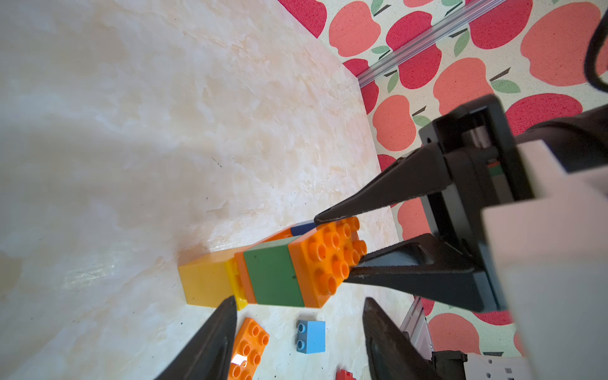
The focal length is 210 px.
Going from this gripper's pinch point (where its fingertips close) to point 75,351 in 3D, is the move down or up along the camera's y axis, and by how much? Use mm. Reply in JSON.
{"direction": "down", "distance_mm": 45}

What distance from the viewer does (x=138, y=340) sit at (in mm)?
154

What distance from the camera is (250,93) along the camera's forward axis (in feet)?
1.026

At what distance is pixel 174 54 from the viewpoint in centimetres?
23.4

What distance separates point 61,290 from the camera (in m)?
0.133

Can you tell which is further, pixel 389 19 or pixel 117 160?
pixel 389 19

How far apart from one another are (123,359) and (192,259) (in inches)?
2.85

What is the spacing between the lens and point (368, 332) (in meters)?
0.088

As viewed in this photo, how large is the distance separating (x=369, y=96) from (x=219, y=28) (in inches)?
25.70

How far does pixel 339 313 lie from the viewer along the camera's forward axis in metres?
0.344

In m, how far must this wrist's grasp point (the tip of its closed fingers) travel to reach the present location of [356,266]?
0.048

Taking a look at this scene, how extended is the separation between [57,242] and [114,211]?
0.109 feet

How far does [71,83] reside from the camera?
0.161m

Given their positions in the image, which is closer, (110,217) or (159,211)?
(110,217)

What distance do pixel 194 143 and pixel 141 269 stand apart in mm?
120

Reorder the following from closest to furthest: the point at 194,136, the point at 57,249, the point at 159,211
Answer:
1. the point at 57,249
2. the point at 159,211
3. the point at 194,136

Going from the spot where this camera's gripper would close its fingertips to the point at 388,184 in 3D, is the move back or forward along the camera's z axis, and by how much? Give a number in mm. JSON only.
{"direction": "forward", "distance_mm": 25}

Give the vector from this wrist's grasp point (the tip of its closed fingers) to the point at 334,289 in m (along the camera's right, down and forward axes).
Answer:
(0.017, -0.003, 0.009)

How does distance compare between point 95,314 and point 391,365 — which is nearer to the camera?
point 391,365

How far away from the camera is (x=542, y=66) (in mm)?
531

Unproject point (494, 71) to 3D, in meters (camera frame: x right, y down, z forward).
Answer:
(0.540, -0.299, 0.589)

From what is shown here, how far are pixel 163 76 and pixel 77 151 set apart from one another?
0.348ft

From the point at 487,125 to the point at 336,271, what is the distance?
98 mm

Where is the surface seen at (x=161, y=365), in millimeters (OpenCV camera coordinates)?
(-104, 127, 160)

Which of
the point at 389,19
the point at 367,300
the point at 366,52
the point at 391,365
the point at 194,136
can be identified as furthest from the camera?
the point at 366,52

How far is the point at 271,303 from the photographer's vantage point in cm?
12.2

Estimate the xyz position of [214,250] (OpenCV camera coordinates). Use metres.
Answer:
(-0.085, 0.061, 0.214)
